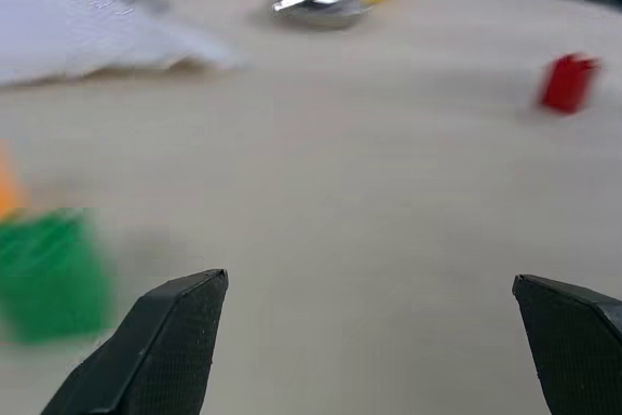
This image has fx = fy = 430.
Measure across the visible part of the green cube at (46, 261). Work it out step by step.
Physical span ≈ 4.7 cm
Endpoints: (40, 217), (59, 338)
Span in the image = √((59 - 40)² + (338 - 217)²) = 122 px
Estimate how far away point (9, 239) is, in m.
0.151
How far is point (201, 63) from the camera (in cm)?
36.1
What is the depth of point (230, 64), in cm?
37.1
